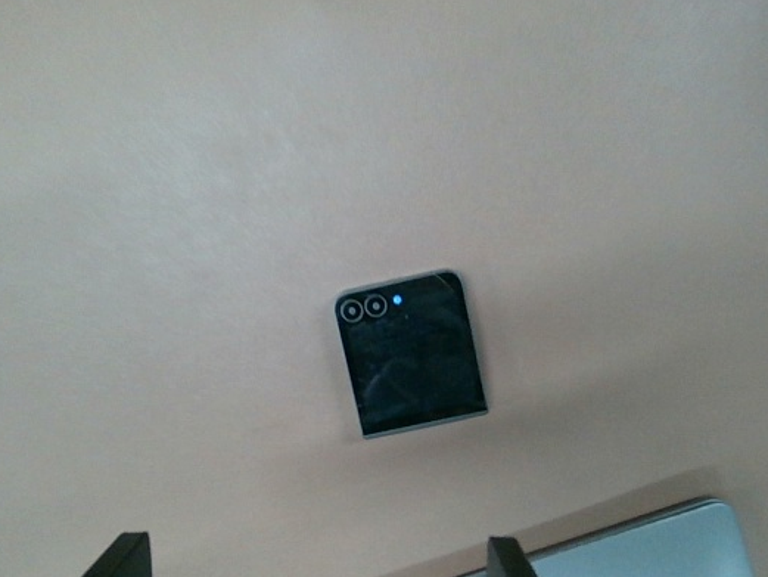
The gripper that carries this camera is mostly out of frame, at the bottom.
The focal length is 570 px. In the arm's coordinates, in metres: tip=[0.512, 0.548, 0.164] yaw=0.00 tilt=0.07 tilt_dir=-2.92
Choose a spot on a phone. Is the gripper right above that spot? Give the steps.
Phone: at (410, 354)
Going straight down, the gripper lands at: (358, 412)
Error right in the picture ~ 0.029 m
Error up in the picture ~ 0.033 m
Picture right, in the arm's axes = (cos(yaw), sin(yaw)) = (cos(0.00), sin(0.00)) = (1.000, 0.000)
Picture up, in the arm's axes = (-sin(yaw), cos(yaw)) = (0.000, 1.000)
Move = error right * picture right + error up * picture up = 0.029 * (1.000, 0.000) + 0.033 * (0.000, 1.000) = (0.029, 0.033) m
Goal = tip + move = (0.512, 0.548) + (0.029, 0.033) = (0.541, 0.581) m
Distance to move = sqrt(0.029**2 + 0.033**2) = 0.044 m
Lined up (within 0.02 m)? 0.044 >= 0.02, so no
